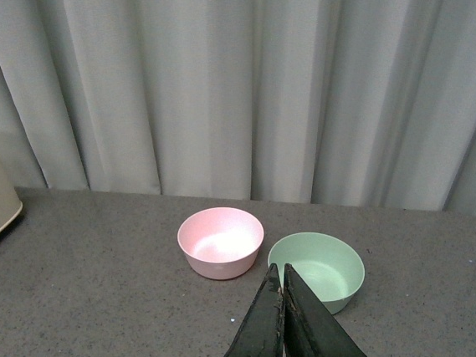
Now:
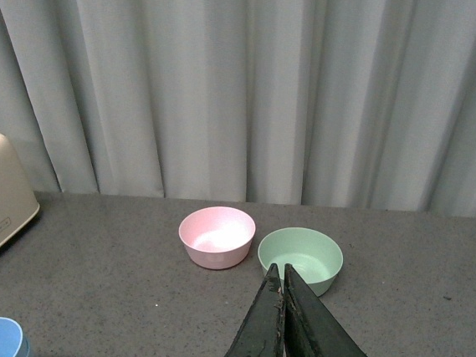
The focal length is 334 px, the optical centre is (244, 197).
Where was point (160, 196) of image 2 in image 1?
[156, 192]
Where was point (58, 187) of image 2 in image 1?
[44, 183]
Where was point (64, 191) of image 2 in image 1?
[51, 187]
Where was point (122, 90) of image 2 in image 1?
[112, 76]
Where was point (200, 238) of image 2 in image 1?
[201, 243]
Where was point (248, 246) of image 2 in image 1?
[255, 253]
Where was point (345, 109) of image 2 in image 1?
[363, 99]
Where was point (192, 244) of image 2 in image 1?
[193, 250]
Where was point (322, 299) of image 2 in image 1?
[341, 315]
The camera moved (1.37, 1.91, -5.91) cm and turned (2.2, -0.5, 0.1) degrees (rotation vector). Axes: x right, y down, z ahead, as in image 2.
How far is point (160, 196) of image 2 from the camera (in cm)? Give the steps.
In image 1: (156, 192)
Lens distortion: small
With the camera's turn undone = (156, 192) rotated by (-2.2, 0.5, -0.1) degrees = (159, 205)
Disparity in y = 205 - 196 = 9 px, too small to triangulate
Depth ≈ 69.6 cm
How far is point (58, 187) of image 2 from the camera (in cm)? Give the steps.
In image 1: (44, 183)
Lens distortion: small
With the camera's turn undone = (44, 183) rotated by (-2.2, 0.5, -0.1) degrees = (48, 196)
Disparity in x = 48 - 58 = -10 px
Pixels from centre = 48 - 244 = -196 px
Depth = (focal length · move right - pixels from centre · move ahead) / disparity = (334 · 1.37 - (-196) · (-5.91)) / (-10) = (457.58 - 1158.36) / (-10) = -700.78 / (-10) = 70.1 cm
